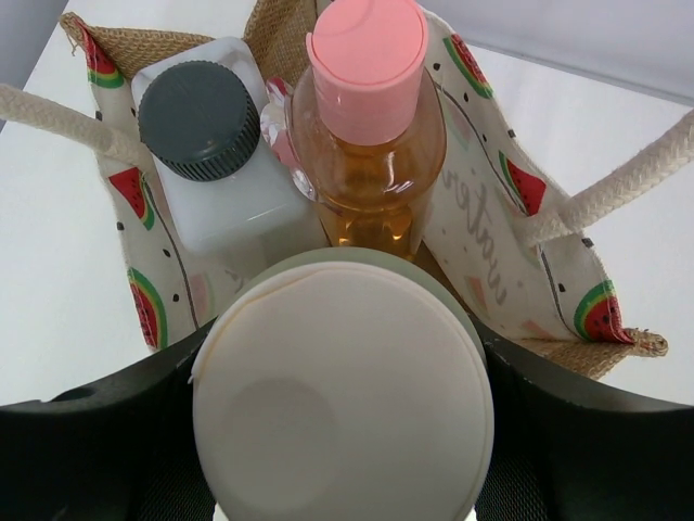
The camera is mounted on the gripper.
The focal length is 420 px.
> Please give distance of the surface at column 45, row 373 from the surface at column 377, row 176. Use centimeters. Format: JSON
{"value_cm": 30.2}
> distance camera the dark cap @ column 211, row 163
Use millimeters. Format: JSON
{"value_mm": 128}
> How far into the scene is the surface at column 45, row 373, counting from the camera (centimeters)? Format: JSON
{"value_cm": 29.7}
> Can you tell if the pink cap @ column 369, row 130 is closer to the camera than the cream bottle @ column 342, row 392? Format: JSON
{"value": false}
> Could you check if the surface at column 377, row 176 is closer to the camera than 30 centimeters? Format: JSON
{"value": true}
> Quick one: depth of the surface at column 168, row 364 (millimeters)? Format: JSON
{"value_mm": 92}
